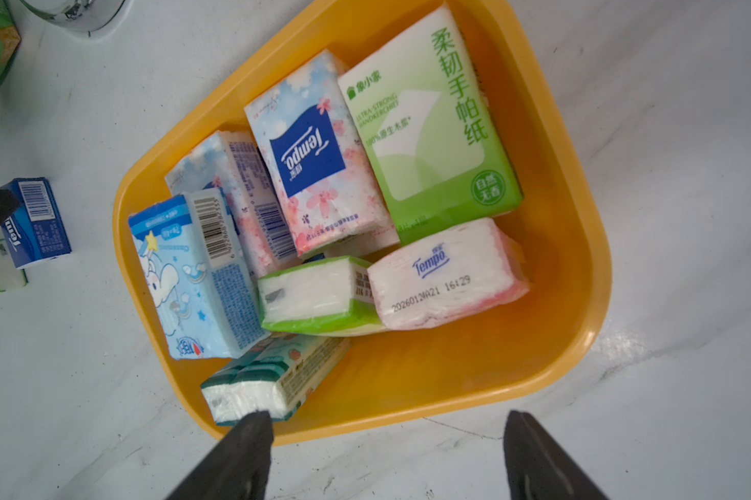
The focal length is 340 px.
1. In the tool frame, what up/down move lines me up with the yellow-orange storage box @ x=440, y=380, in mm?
38 down
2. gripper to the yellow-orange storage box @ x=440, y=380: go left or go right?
right
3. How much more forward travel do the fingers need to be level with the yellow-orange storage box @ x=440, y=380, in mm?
51
